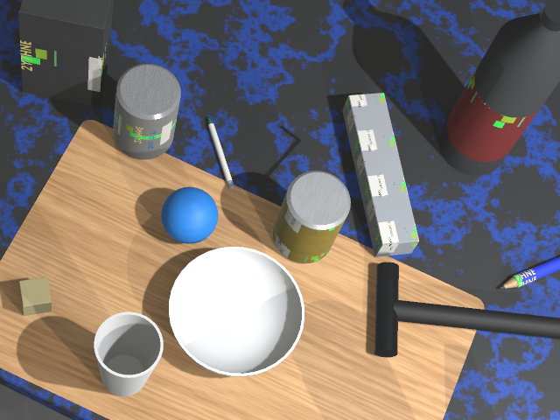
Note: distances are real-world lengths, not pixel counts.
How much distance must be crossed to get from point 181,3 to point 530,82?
0.490m

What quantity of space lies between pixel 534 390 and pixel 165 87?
1.838ft

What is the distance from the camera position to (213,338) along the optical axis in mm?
1439

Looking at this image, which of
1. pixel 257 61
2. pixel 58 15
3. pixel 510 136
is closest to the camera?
pixel 58 15

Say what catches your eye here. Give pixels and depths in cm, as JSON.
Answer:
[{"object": "ball", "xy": [189, 215], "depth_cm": 143.3}, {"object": "can", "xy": [311, 216], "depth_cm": 140.5}]

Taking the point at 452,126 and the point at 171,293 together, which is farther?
the point at 452,126

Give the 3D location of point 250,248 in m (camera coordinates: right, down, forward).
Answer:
(-0.034, 0.045, 1.451)

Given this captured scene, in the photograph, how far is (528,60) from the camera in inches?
53.73

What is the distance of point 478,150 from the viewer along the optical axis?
60.19 inches

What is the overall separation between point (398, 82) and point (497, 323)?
0.349 m

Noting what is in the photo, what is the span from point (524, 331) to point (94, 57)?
0.598 metres

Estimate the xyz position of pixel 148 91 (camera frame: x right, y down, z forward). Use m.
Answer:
(-0.151, -0.136, 1.438)

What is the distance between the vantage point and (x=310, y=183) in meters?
1.422

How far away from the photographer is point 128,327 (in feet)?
4.438

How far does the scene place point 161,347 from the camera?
1.315 meters

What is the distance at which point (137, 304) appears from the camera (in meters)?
1.446

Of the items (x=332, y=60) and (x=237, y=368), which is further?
(x=332, y=60)

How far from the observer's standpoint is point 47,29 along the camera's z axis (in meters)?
1.399
